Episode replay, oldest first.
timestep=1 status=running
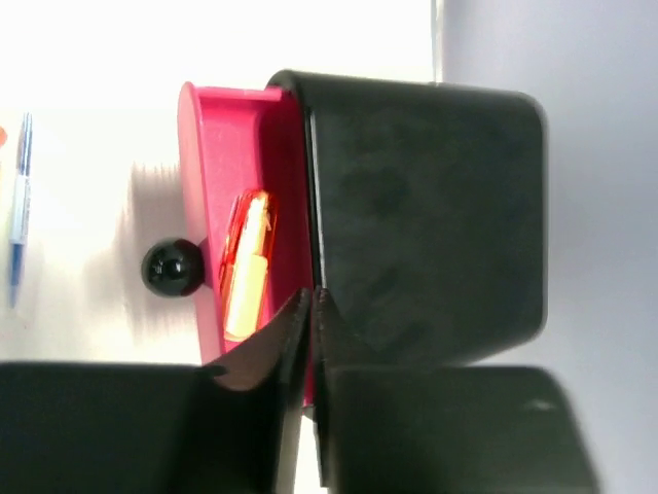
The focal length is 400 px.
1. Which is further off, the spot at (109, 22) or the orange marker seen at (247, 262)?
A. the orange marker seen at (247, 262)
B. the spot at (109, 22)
B
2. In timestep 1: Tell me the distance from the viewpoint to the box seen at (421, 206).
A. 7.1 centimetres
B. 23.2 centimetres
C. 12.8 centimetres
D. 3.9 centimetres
B
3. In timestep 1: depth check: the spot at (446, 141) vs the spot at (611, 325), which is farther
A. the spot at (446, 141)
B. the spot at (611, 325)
B
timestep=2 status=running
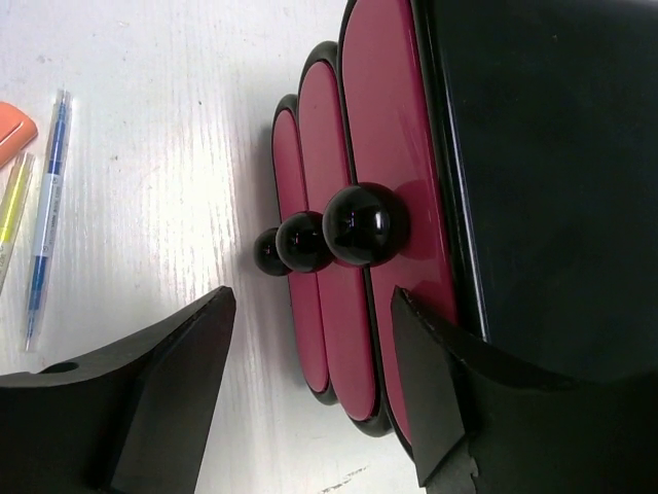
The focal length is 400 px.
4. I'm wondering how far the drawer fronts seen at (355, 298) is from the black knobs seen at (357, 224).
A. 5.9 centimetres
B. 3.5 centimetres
A
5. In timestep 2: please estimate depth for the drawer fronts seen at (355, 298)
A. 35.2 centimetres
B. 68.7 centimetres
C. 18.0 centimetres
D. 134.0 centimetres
C
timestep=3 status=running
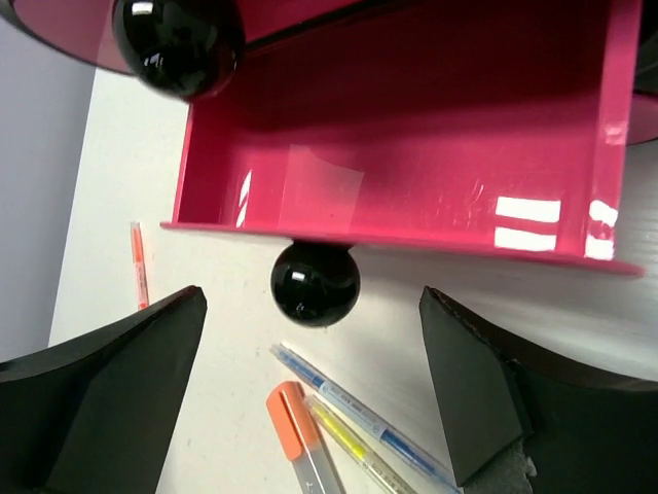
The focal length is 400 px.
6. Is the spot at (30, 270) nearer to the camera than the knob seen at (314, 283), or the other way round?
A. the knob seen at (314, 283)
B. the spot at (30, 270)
A
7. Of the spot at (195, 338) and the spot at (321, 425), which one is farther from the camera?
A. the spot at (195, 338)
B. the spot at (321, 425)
B
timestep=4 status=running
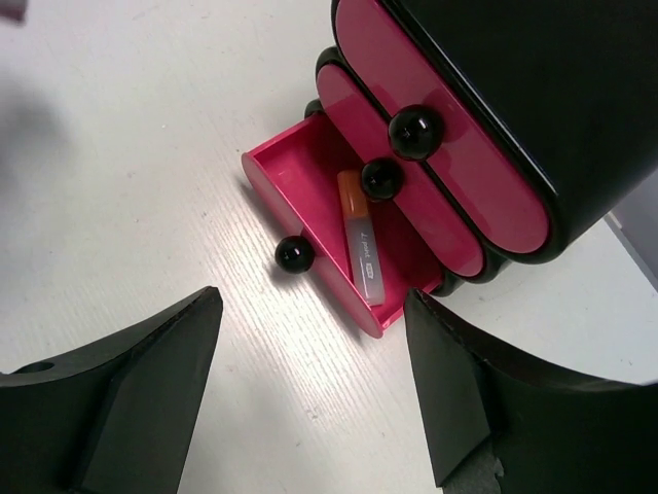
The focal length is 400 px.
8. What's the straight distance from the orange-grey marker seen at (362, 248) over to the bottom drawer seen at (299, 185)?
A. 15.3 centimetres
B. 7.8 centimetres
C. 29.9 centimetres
B
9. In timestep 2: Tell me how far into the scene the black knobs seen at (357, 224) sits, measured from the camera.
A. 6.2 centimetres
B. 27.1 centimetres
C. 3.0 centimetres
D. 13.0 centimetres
D
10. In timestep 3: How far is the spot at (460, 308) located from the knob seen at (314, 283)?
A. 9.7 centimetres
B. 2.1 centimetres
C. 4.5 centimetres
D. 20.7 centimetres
C
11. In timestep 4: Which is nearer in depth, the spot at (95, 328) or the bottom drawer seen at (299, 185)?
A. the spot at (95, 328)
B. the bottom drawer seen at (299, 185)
A
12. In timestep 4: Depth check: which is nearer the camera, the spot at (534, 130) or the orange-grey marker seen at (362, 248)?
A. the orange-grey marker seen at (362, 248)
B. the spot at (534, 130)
B
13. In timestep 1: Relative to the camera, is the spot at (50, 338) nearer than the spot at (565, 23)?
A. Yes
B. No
A
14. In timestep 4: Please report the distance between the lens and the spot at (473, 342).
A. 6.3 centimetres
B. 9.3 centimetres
B
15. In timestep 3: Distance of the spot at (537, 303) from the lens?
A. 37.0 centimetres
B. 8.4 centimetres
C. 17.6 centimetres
C
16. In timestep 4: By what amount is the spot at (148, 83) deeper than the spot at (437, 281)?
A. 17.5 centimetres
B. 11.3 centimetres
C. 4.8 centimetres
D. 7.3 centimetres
C
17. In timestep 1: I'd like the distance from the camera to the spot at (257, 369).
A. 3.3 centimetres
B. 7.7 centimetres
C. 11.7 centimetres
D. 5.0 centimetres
B
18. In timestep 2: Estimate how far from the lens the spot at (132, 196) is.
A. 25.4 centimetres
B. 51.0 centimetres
A
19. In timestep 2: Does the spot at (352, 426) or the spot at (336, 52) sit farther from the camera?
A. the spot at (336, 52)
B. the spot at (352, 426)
B
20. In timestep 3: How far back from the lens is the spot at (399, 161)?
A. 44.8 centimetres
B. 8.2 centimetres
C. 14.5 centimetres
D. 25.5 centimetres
C
